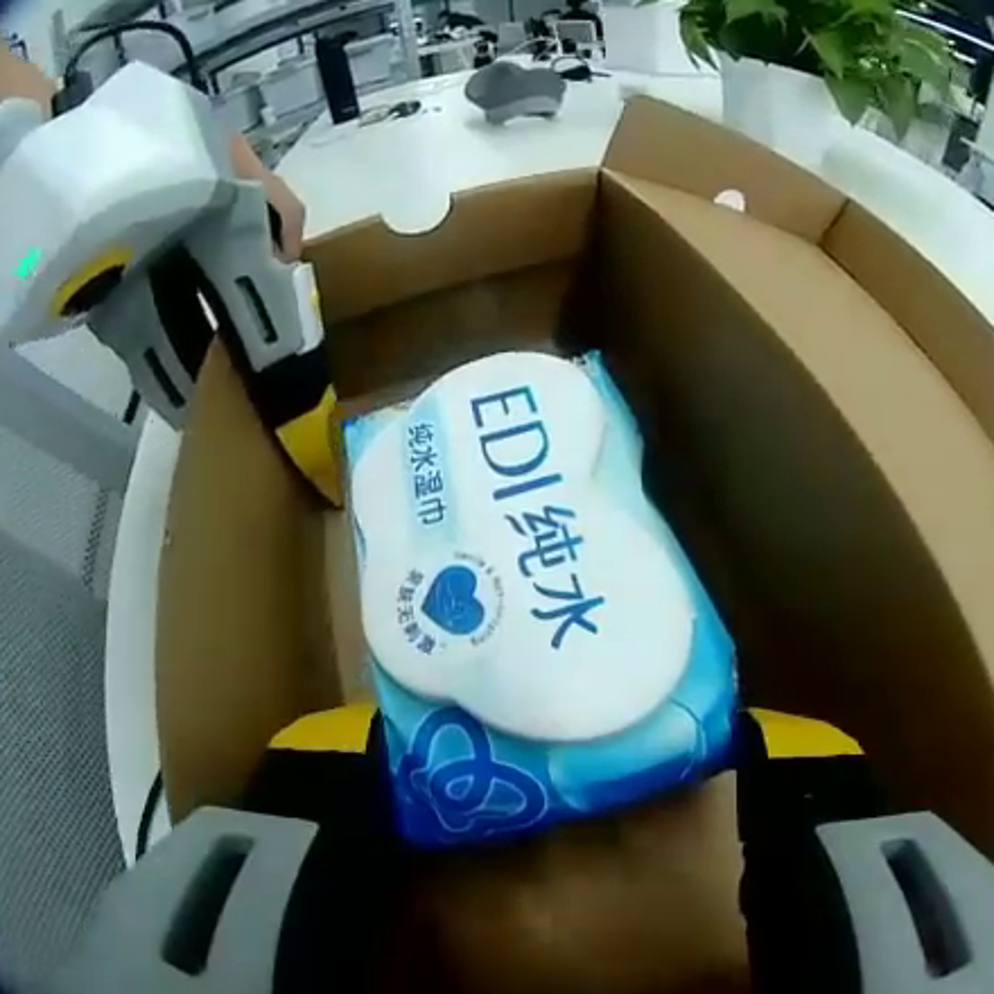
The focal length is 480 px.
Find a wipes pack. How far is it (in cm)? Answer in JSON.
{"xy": [547, 640], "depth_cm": 9.6}
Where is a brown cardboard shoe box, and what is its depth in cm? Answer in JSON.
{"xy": [900, 527], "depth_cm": 7.6}
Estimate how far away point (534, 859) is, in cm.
11.7
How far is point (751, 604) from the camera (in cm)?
13.3
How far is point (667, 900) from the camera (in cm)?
10.6
